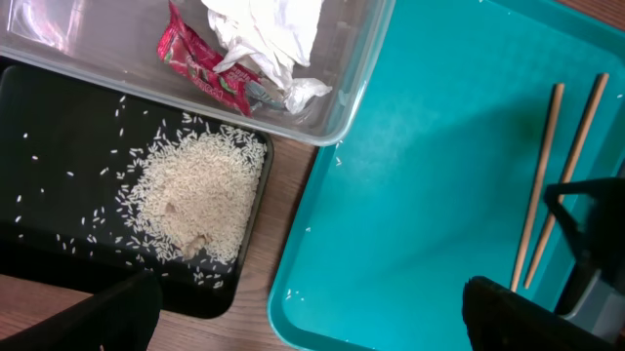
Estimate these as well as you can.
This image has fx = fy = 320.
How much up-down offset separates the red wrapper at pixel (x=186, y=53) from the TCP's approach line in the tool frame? up by 5.0 cm
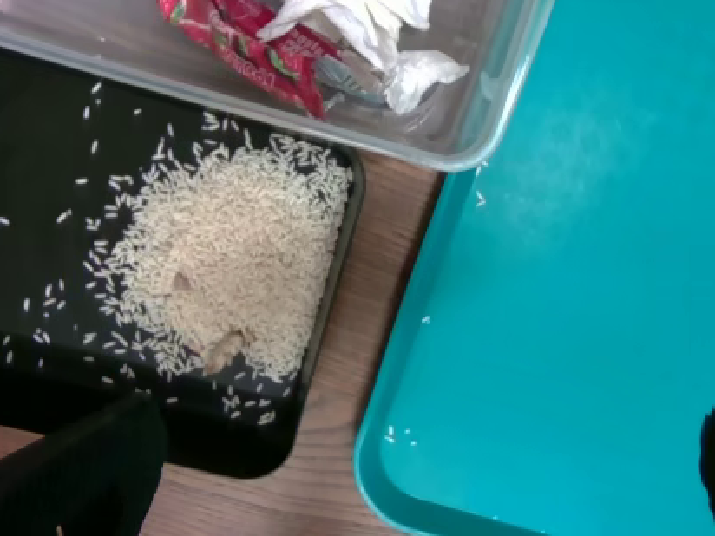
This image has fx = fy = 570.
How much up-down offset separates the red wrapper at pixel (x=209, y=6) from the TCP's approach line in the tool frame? up by 5.0 cm
